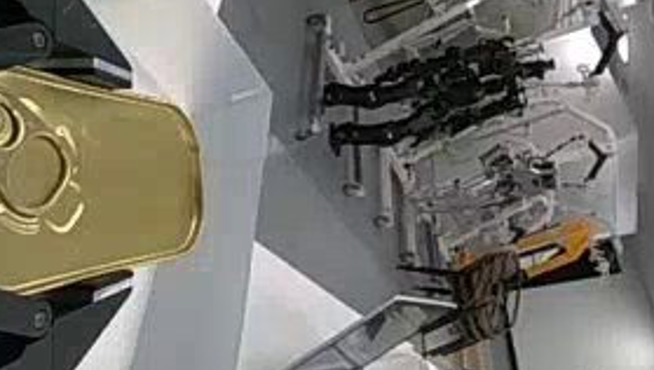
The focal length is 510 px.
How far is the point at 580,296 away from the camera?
778.2 cm

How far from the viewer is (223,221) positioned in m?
0.39

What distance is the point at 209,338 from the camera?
1.080 ft

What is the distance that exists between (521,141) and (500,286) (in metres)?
1.35

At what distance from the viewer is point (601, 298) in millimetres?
7641

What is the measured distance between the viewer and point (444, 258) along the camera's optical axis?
17.454 ft

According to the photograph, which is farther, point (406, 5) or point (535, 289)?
point (535, 289)

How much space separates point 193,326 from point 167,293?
4.0 cm

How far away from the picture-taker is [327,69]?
129.72 inches

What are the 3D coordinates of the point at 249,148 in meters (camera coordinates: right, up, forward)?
(-0.063, 0.030, 0.422)

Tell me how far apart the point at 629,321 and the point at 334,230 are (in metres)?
6.41

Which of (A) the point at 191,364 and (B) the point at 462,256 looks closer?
(A) the point at 191,364

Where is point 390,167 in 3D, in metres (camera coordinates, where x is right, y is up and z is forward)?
(0.530, 0.148, 4.235)

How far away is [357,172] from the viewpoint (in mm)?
3418

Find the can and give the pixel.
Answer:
(90,179)

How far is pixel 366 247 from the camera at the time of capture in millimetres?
3518

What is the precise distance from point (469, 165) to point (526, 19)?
136.8 centimetres

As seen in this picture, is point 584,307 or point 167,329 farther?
point 584,307
